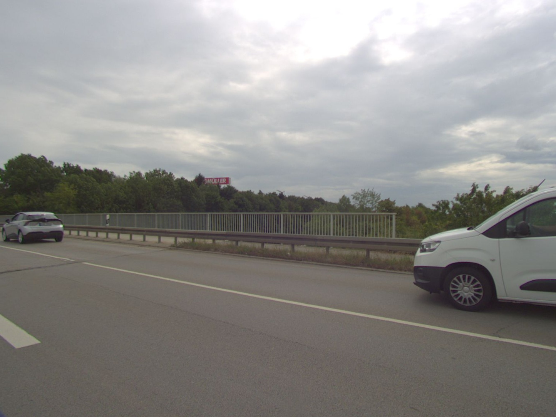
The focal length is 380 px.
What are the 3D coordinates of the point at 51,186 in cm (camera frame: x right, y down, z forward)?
(-4123, -382, 7055)

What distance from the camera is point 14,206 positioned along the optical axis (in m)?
65.3

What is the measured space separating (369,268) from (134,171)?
255ft

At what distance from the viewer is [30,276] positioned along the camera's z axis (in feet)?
29.8

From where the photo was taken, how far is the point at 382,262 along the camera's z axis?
384 inches

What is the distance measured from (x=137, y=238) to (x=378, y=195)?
103 ft

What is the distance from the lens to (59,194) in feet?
197

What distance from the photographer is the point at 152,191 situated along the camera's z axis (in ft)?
250

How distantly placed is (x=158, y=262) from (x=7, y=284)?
3.77 metres

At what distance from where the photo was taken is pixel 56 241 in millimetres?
18722

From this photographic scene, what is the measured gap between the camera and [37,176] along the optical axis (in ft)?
232

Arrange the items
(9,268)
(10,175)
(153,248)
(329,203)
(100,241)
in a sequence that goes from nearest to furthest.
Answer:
(9,268) → (153,248) → (100,241) → (329,203) → (10,175)

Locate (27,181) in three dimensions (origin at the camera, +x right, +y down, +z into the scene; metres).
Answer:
(-44.87, -4.70, 69.44)

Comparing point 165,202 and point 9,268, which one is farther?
point 165,202

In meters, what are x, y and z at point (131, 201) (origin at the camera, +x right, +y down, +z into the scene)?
(-27.02, -1.27, 71.02)

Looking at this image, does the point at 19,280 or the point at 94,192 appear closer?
the point at 19,280

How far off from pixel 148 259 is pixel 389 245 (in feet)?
23.5

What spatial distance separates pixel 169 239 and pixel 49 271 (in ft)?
30.0

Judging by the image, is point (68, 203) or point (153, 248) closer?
point (153, 248)

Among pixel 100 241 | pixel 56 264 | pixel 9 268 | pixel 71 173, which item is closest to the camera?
pixel 9 268

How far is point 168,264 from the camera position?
1094 centimetres

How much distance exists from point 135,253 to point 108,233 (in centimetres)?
849

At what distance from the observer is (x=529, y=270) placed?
5.34 meters
